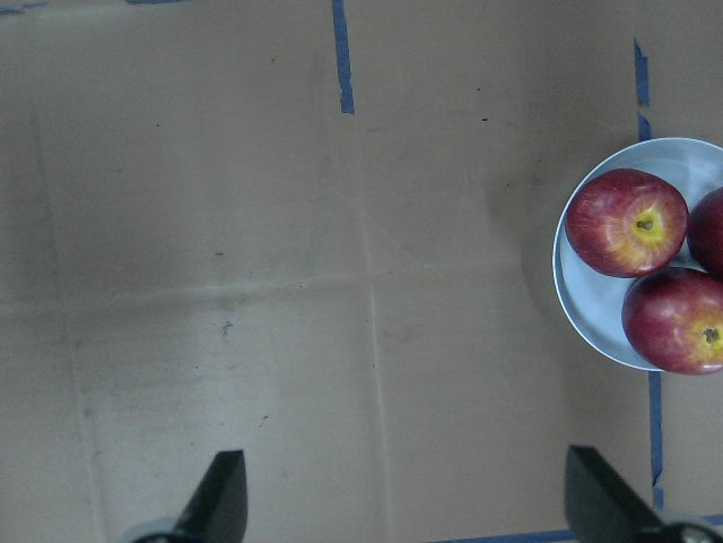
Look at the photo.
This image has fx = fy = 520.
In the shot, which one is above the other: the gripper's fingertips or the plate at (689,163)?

the plate at (689,163)

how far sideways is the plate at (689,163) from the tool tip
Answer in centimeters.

right by 24.3 cm

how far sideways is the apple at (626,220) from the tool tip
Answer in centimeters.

right by 16.5 cm

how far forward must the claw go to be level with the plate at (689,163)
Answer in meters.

0.268 m

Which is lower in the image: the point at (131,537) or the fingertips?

the point at (131,537)

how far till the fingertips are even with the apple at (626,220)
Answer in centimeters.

20.8 cm

